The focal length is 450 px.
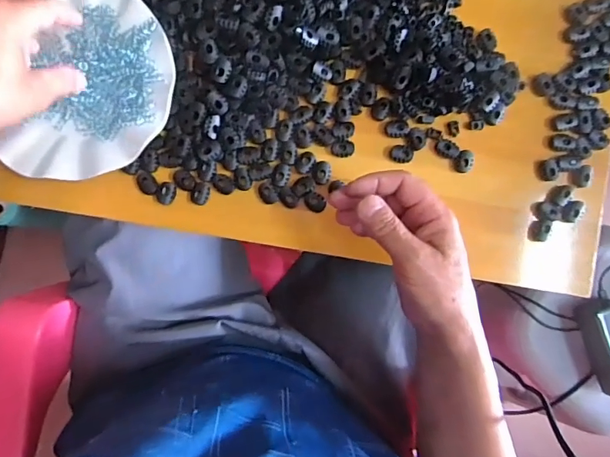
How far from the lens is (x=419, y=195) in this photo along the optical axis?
1.144 feet

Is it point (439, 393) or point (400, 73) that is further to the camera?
point (400, 73)

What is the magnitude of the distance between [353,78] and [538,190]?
210mm

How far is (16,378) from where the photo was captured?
42.1 centimetres

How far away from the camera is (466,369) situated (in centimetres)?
35.0

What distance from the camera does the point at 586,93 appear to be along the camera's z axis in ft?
1.46

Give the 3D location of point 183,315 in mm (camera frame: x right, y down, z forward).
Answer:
(-132, 94, 490)

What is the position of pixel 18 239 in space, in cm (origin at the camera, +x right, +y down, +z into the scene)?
(-58.3, 2.3, 91.0)

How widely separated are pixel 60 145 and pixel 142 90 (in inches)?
3.70

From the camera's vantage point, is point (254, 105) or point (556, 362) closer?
point (254, 105)

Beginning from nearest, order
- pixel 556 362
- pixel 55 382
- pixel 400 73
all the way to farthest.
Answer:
pixel 400 73
pixel 55 382
pixel 556 362

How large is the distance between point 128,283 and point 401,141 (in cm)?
31.3

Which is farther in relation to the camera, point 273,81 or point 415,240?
point 273,81

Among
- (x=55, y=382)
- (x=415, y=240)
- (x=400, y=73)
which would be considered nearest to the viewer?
(x=415, y=240)

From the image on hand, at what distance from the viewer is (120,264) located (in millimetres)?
467

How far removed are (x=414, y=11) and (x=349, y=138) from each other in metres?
0.14

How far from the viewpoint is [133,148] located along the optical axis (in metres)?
0.41

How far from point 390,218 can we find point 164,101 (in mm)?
229

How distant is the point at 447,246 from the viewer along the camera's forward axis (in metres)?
0.34

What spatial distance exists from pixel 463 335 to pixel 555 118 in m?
0.25

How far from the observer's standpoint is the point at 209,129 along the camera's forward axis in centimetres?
41.6

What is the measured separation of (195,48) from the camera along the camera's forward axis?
42.0 cm

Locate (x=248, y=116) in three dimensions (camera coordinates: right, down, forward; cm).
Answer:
(-5.3, -10.5, 42.3)
